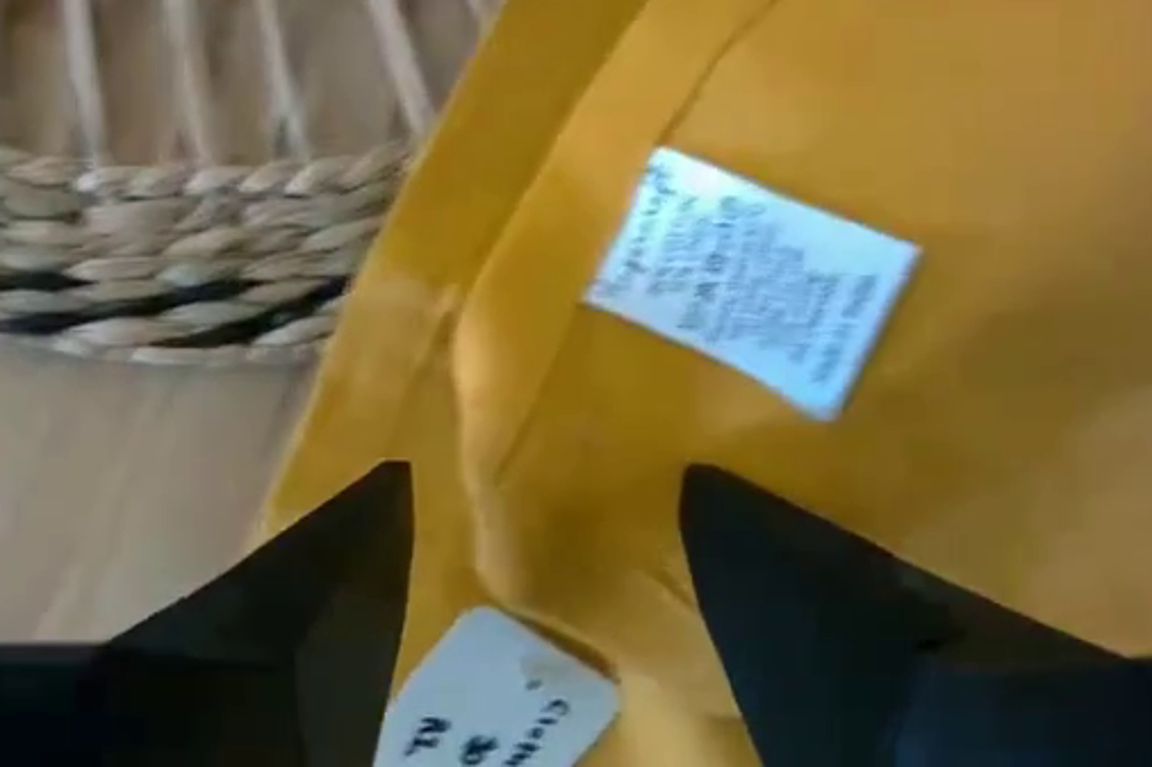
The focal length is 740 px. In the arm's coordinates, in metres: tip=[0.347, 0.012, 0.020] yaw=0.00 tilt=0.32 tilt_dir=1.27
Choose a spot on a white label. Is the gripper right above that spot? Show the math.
White label: at (752, 276)
Spot straight below the gripper: (550, 492)
Offset right in the picture ≈ 0.024 m
Offset up in the picture ≈ 0.031 m
Picture right, in the arm's axes = (cos(yaw), sin(yaw)) = (cos(0.00), sin(0.00)) = (1.000, 0.000)
Picture up, in the arm's axes = (-sin(yaw), cos(yaw)) = (0.000, 1.000)
Move = offset right × picture right + offset up × picture up = 0.024 × (1.000, 0.000) + 0.031 × (0.000, 1.000) = (0.024, 0.031) m
Goal = tip + move = (0.347, 0.012) + (0.024, 0.031) = (0.371, 0.043) m
Length of the move = √(0.024² + 0.031²) = 0.039 m
Lined up (within 0.02 m)? 0.039 ≥ 0.02, so no
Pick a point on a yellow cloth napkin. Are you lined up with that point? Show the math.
Yellow cloth napkin: at (943, 87)
Spot straight below the gripper: (550, 492)
Offset right in the picture ≈ 0.045 m
Offset up in the picture ≈ 0.054 m
Picture right, in the arm's axes = (cos(yaw), sin(yaw)) = (cos(0.00), sin(0.00)) = (1.000, 0.000)
Picture up, in the arm's axes = (-sin(yaw), cos(yaw)) = (0.000, 1.000)
Move = offset right × picture right + offset up × picture up = 0.045 × (1.000, 0.000) + 0.054 × (0.000, 1.000) = (0.045, 0.054) m
Goal = tip + move = (0.347, 0.012) + (0.045, 0.054) = (0.392, 0.066) m
Length of the move = √(0.045² + 0.054²) = 0.070 m
Lined up (within 0.02 m)? 0.070 ≥ 0.02, so no
